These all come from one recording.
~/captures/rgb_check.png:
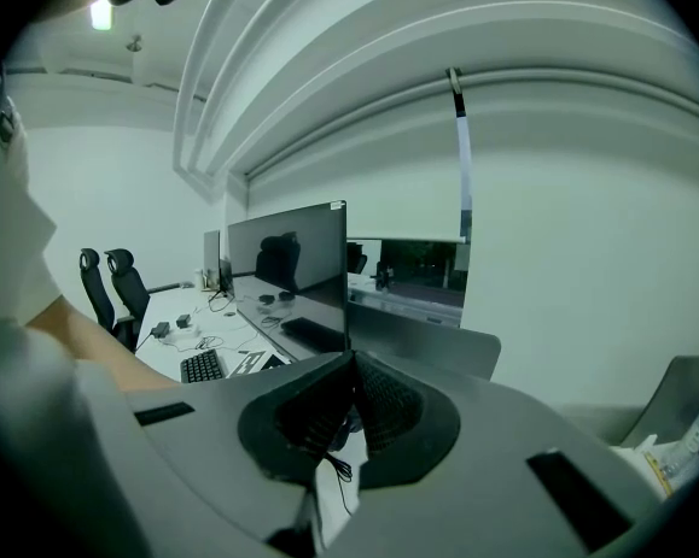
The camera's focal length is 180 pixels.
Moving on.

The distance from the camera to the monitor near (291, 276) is 37.2 cm.
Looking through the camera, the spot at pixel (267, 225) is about 41.1 cm away.
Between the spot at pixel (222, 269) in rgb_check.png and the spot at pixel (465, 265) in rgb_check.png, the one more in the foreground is the spot at pixel (465, 265) in rgb_check.png.
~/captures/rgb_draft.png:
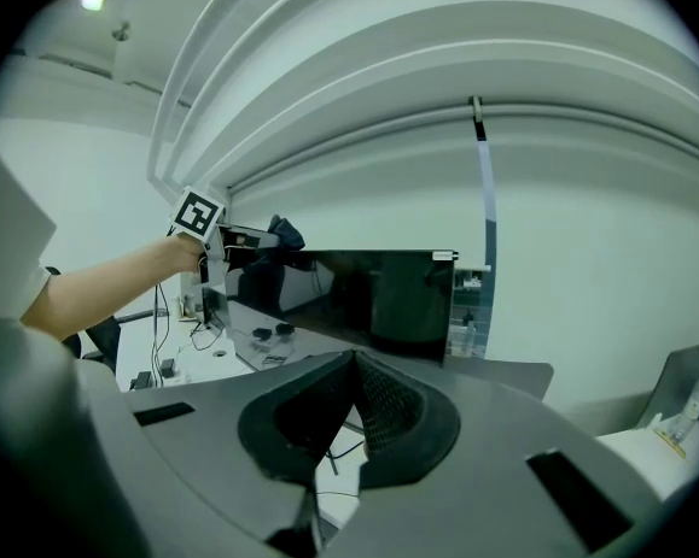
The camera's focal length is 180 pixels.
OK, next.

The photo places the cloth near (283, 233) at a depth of 34.2 cm.
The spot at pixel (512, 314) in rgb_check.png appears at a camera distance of 43.3 cm.
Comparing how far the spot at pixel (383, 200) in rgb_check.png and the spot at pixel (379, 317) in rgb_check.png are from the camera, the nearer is the spot at pixel (379, 317) in rgb_check.png.
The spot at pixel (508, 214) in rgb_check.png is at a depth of 40.2 cm.
